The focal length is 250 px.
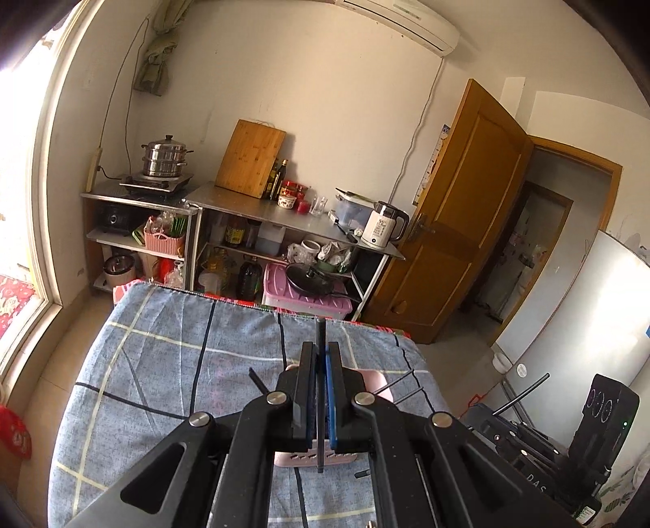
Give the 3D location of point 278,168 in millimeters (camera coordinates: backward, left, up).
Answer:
(-1387, 268, 703)

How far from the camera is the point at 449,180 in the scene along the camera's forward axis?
125.4 centimetres

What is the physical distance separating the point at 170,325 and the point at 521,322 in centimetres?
304.6

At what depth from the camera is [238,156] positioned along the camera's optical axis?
1285 millimetres

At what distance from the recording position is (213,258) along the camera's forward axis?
145.2 centimetres

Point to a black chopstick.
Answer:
(321, 331)

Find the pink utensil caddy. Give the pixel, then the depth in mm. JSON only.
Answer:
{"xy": [380, 380], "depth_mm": 347}

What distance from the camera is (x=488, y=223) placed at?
1.456 meters

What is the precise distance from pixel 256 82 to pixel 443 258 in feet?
5.477

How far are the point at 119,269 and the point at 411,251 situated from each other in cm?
180.9

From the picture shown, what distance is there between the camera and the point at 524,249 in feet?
9.303

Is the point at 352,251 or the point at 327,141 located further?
the point at 352,251

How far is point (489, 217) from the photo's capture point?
1.433m

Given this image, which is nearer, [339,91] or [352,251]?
[339,91]

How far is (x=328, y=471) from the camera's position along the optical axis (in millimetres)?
312

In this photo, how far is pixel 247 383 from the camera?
40.5 centimetres

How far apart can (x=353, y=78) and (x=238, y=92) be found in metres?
0.711

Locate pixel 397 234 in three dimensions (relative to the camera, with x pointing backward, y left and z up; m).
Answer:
(-1.324, -0.415, 0.274)

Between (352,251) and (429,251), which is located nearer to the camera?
(429,251)
